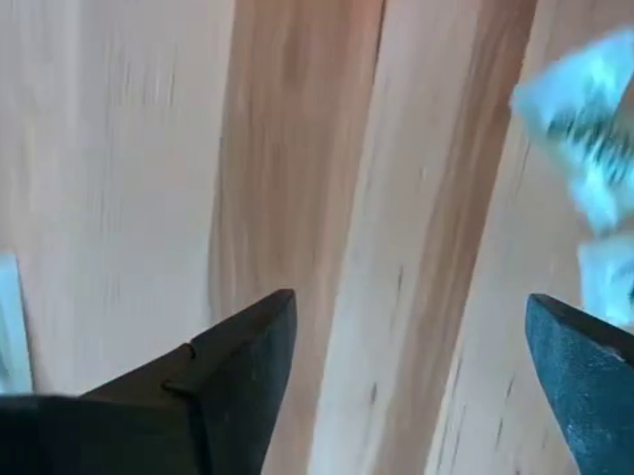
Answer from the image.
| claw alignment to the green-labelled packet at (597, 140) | 2.3 inches to the right, 1.6 inches up |
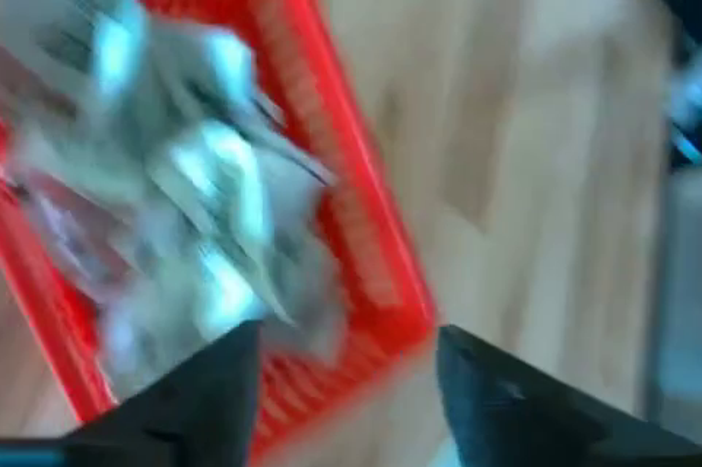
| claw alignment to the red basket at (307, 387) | 0.5 inches to the left, 1.4 inches down |
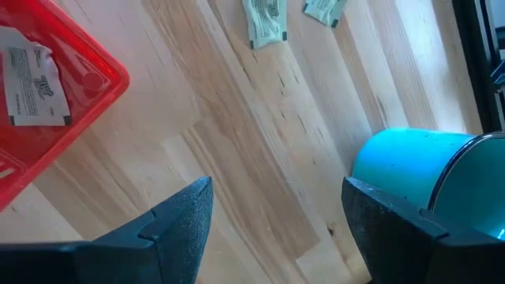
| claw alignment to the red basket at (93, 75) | 5.0 inches to the left, 1.5 inches up |
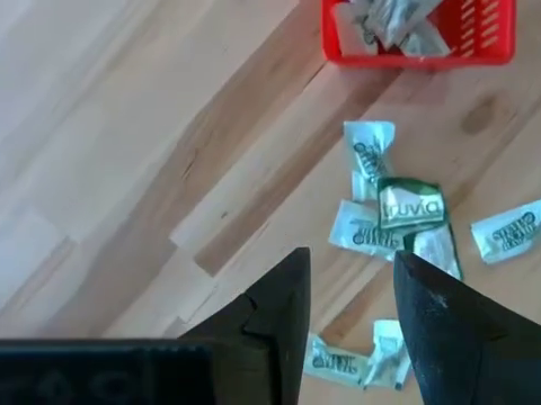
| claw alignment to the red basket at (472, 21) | 3.6 inches to the right, 3.5 inches up |
